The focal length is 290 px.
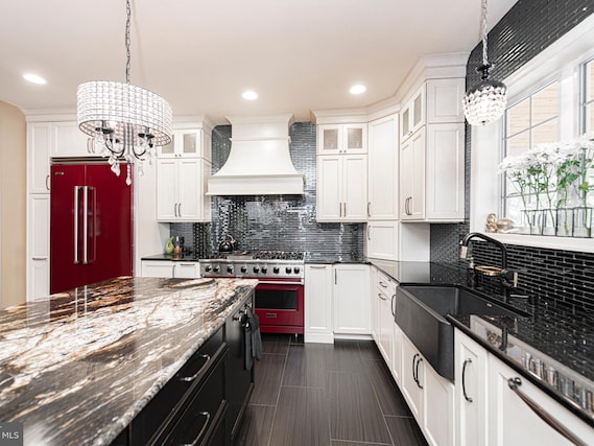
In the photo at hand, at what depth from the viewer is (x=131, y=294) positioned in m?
1.72

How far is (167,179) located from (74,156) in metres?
1.14

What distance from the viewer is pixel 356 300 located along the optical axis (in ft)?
10.8

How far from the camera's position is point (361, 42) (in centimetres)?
224

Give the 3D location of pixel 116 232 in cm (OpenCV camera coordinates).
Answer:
(-223, 12, 342)

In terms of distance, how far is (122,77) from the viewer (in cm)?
274

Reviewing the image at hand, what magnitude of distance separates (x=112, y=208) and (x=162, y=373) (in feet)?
10.8

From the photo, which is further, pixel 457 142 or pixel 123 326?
pixel 457 142

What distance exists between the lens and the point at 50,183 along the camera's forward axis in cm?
343

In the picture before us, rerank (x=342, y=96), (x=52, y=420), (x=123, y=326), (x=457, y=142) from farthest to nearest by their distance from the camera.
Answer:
(x=342, y=96), (x=457, y=142), (x=123, y=326), (x=52, y=420)

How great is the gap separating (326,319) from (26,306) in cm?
265

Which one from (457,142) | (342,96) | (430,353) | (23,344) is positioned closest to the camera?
(23,344)

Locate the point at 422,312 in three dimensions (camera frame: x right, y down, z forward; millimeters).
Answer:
(663, 478, 1553)

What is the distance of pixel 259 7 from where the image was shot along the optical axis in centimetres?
185

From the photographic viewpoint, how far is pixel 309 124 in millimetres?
3919

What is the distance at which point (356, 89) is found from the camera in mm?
2995

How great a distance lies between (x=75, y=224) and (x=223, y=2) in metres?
3.05

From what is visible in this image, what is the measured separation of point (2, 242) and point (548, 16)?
5.29 m

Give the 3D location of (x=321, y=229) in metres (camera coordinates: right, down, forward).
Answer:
(0.32, 0.09, 3.89)

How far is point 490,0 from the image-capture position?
1899 mm

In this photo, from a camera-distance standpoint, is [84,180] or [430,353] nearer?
[430,353]

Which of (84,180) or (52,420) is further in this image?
(84,180)

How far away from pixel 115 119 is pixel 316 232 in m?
2.82
